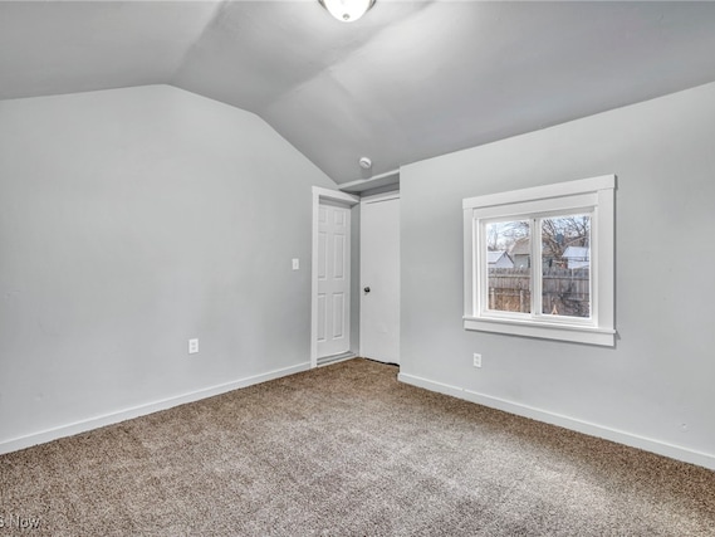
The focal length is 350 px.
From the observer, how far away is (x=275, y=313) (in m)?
3.58

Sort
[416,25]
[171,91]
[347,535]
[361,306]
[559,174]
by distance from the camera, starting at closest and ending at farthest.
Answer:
[347,535] < [416,25] < [559,174] < [171,91] < [361,306]

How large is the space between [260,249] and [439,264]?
5.62 ft

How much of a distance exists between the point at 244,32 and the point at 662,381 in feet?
10.8

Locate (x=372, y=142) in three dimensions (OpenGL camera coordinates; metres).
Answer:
(0.15, 1.17, -3.27)

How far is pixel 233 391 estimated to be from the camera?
319 centimetres

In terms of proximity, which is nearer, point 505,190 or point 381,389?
point 505,190

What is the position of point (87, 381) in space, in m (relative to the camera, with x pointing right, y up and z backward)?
(-1.85, -0.78, -2.50)

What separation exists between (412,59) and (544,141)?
1.10 m

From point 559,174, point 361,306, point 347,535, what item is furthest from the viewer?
point 361,306

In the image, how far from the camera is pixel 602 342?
2.21 m

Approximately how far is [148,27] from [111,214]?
50.2 inches

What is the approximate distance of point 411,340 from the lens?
336cm

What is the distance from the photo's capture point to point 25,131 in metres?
2.28

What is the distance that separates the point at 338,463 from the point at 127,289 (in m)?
1.96

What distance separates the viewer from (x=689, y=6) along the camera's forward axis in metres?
1.56

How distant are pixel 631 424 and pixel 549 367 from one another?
541mm

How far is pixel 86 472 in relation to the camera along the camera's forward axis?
1.99m

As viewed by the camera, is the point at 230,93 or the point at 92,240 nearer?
the point at 92,240

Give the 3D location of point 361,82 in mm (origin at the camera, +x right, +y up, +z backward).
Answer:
(34, 1379, -2614)

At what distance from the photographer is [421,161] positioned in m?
3.27

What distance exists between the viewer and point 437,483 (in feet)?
5.95

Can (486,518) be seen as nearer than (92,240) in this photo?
Yes
